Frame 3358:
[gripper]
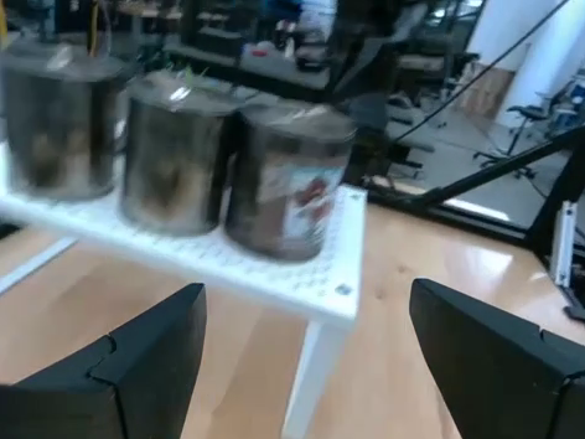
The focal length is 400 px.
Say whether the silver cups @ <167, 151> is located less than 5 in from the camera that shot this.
No.

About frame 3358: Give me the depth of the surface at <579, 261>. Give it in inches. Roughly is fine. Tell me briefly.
Looks like 30 in.

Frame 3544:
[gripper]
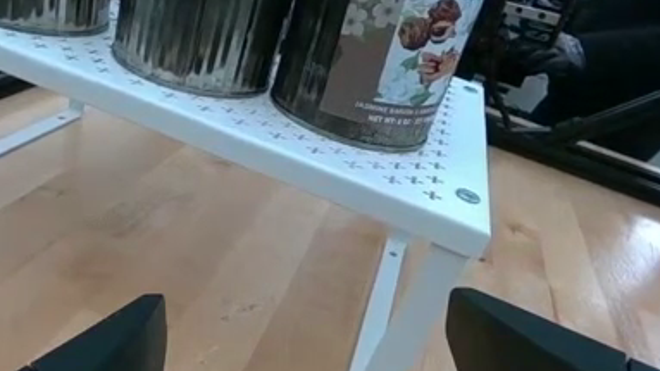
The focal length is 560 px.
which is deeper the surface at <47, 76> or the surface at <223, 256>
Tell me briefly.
The surface at <223, 256> is the farther one.

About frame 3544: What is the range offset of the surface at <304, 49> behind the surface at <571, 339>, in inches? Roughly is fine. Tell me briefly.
Close to 6 in.

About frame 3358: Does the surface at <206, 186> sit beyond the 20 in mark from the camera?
No.

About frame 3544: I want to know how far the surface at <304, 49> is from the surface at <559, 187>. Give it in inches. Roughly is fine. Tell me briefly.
About 21 in.

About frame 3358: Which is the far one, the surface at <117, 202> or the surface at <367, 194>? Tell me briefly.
The surface at <367, 194> is further.

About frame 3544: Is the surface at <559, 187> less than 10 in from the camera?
No.

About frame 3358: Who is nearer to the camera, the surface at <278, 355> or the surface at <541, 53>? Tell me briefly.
The surface at <278, 355> sits closer.

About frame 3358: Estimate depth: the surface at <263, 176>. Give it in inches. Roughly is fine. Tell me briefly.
I'd say 9 in.

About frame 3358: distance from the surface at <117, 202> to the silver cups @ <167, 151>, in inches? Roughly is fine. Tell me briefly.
Somewhere around 3 in.

